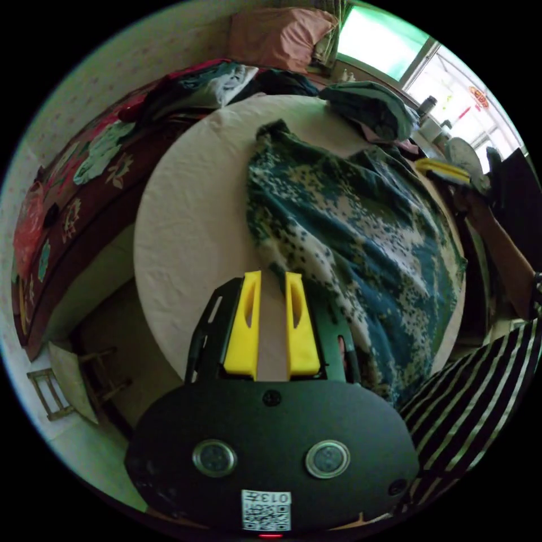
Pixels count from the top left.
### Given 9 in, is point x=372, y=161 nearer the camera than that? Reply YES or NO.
NO.

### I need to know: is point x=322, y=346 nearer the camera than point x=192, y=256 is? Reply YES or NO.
YES.

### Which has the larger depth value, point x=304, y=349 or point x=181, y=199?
Point x=181, y=199.

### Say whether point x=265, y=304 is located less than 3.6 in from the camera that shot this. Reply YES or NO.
NO.

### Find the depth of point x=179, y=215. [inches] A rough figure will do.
9 in.

